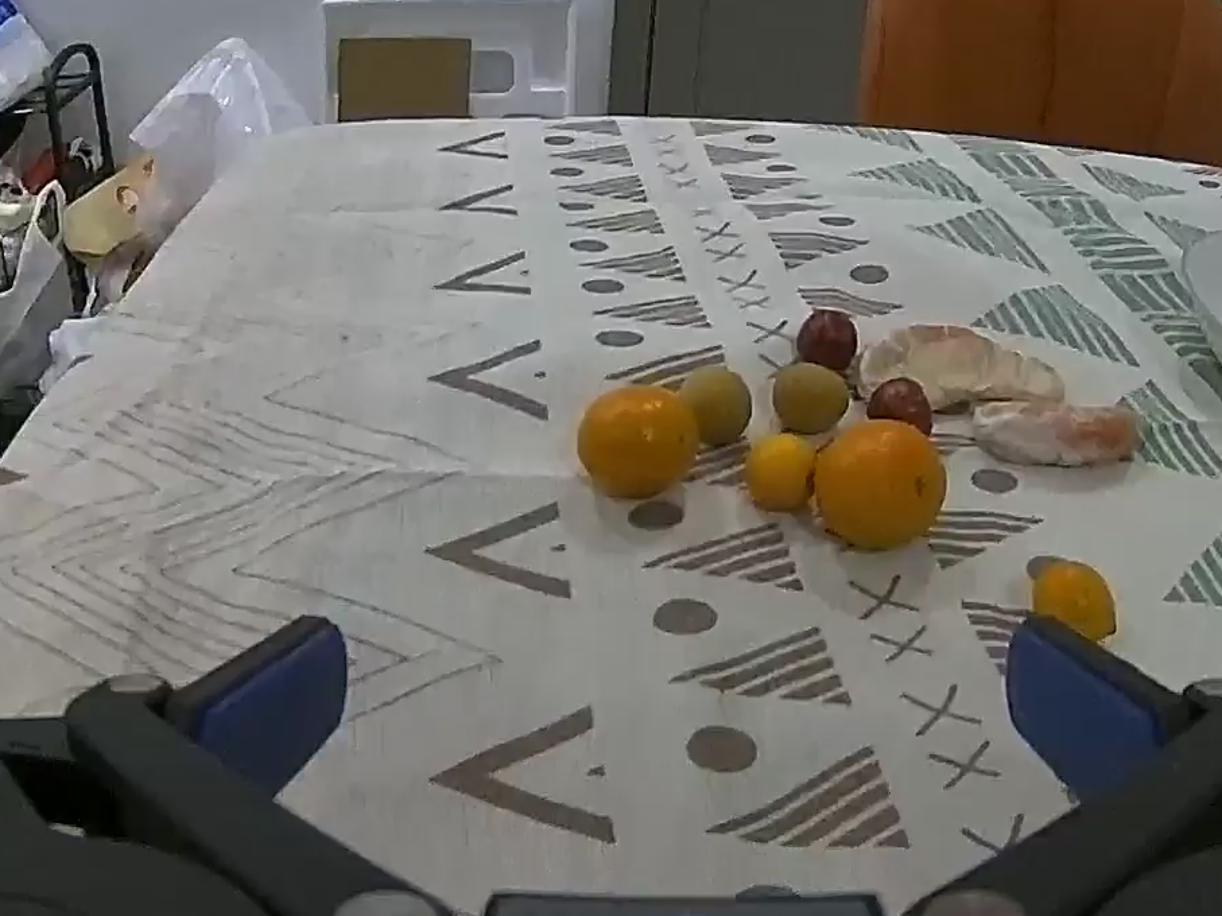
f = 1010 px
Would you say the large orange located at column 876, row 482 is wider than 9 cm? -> No
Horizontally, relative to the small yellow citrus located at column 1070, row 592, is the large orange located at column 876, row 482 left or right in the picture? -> Left
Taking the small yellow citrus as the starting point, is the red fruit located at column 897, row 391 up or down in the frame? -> Up
